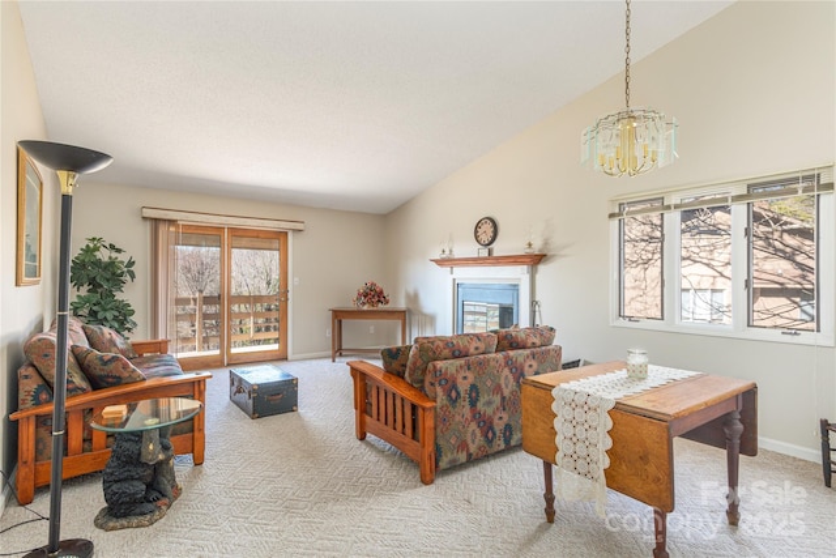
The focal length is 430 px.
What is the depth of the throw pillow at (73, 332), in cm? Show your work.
Opposite edges: (51, 322), (90, 346)
Physical size ≈ 31.8 cm
Apparent size = √((90 - 51)² + (346 - 322)²) = 46 px
Distance from the camera = focal length × physical size / apparent size = 430 × 31.8 / 46 = 297.3 cm
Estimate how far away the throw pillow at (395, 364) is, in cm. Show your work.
Opposite edges: (403, 345), (403, 379)
Physical size ≈ 21.8 cm
Apparent size = 379 - 345 = 34 px
Distance from the camera = focal length × physical size / apparent size = 430 × 21.8 / 34 = 275.7 cm
